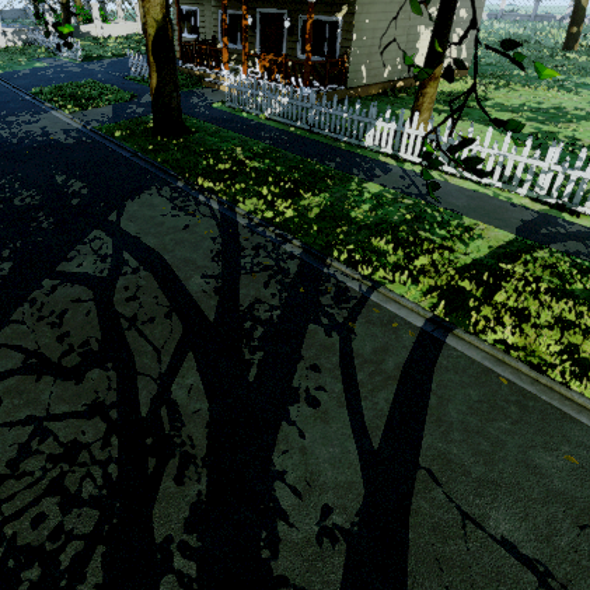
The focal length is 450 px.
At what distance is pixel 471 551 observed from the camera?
364 cm

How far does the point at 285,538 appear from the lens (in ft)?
11.7

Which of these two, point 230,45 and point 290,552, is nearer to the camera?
point 290,552

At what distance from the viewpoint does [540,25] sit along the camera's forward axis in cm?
3722

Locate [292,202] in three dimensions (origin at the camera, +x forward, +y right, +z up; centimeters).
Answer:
(850, -8, 179)

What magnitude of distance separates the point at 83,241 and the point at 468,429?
6035mm

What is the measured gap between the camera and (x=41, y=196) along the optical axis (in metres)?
8.31

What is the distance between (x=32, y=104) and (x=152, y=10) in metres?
7.29

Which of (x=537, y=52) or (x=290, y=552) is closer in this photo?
(x=290, y=552)

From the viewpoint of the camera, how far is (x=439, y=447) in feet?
14.3

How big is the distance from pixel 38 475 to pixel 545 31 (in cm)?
4429

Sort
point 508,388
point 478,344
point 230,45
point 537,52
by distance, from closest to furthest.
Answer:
point 508,388
point 478,344
point 230,45
point 537,52

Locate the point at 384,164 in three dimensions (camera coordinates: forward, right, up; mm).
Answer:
(10280, 2000, 2994)

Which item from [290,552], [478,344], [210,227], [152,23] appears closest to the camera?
[290,552]

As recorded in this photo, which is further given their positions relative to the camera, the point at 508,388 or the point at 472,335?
the point at 472,335

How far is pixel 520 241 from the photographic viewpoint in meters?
7.53

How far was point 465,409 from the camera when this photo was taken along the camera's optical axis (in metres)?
4.75

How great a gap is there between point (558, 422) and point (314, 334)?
8.35 ft

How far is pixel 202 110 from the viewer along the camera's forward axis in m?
14.0

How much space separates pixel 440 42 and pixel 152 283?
880cm

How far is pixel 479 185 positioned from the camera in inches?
371

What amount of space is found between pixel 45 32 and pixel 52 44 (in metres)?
23.5

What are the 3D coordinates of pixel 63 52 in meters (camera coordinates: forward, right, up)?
(24.87, -14.01, 14.71)
